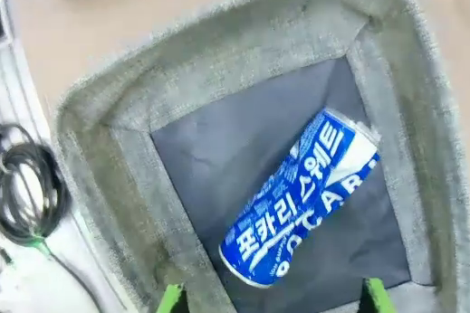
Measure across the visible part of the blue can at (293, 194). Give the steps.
True size: about 4.7 cm
Endpoints: (270, 177), (324, 218)
Apparent size = sqrt((324 - 270)^2 + (218 - 177)^2) = 68 px
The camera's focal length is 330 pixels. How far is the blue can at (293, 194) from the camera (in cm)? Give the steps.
Distance = focal length * true size / apparent size = 330 * 4.7 / 68 = 22.8 cm
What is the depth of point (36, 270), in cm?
37.8
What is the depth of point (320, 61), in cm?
21.9
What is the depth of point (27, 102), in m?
0.362
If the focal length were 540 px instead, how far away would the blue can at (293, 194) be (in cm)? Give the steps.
Distance = focal length * true size / apparent size = 540 * 4.7 / 68 = 37.3 cm
